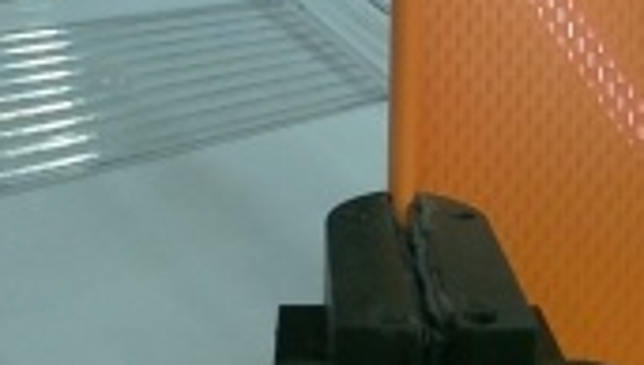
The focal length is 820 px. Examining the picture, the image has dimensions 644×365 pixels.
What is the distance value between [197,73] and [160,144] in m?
0.06

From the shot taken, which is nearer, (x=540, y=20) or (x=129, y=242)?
(x=540, y=20)

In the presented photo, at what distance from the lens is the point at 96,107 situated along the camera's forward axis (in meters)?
0.32

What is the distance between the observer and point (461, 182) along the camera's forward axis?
9.6 centimetres

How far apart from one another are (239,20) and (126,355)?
21.3 cm

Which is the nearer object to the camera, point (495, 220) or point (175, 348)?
point (495, 220)

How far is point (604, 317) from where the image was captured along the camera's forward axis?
0.318 ft

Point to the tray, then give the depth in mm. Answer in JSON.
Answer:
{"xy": [24, 47], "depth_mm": 335}

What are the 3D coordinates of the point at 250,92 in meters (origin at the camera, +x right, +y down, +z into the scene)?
(-0.030, -0.038, 0.353)

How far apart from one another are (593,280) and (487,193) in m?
0.02

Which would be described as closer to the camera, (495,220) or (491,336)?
(491,336)

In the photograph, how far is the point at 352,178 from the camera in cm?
32.2

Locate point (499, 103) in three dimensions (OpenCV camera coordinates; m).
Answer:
(0.021, -0.009, 0.097)

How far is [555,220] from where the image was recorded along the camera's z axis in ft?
0.32

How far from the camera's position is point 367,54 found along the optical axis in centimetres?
40.5

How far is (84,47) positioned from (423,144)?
27.9 cm

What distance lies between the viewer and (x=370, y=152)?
1.120ft

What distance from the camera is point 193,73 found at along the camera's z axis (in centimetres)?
35.1
